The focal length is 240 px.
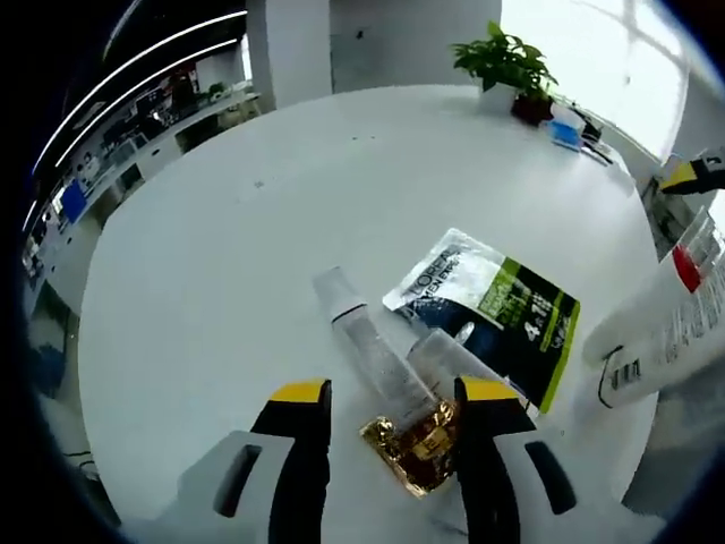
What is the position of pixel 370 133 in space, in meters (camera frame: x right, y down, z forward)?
(-0.029, -0.288, 0.411)

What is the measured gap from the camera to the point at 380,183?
291 millimetres

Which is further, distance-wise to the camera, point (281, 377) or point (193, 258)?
point (193, 258)

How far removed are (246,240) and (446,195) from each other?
24.2 centimetres

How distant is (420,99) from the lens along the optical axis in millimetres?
671

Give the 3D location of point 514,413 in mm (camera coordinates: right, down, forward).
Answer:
(47, 49, 68)

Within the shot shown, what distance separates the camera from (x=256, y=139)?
0.440 meters

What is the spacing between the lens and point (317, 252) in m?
0.219

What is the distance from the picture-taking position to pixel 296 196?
0.276 m

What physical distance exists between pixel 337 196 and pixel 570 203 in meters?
0.366

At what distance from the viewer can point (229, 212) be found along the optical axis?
26.4cm

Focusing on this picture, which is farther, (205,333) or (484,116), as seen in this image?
(484,116)

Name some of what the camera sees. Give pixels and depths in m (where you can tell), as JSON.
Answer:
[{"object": "clear tube", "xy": [368, 346]}, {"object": "shiny gold sachet", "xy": [417, 444], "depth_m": 0.123}, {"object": "pouch", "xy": [487, 300], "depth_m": 0.184}, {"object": "white tube", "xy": [666, 331]}]

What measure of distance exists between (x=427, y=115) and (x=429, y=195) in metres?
0.414

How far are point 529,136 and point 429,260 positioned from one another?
1.996ft

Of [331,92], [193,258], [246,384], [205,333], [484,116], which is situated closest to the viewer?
[246,384]

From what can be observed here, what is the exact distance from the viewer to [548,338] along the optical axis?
0.530ft

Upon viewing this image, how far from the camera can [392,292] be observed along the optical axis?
192 mm
